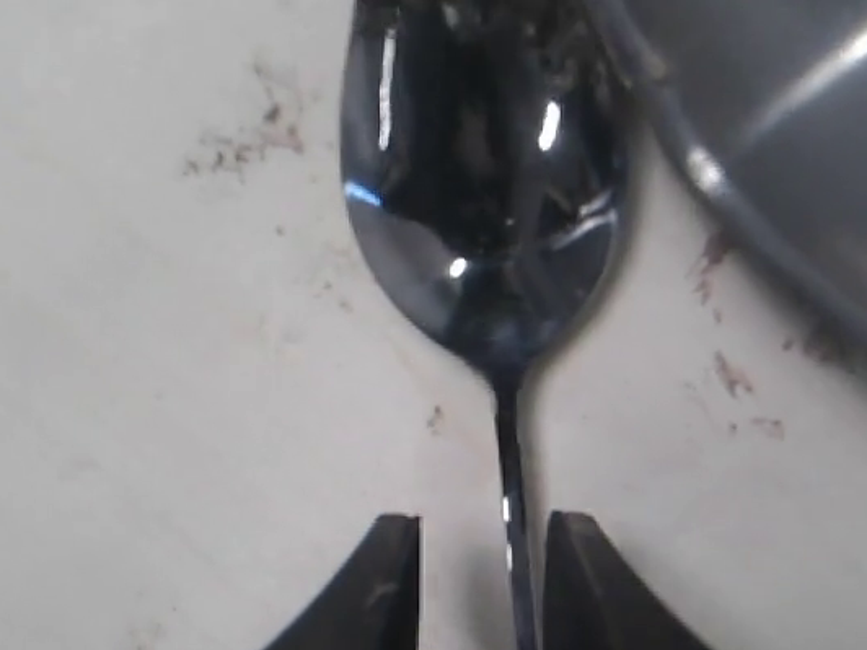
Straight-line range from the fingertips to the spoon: 59 mm.
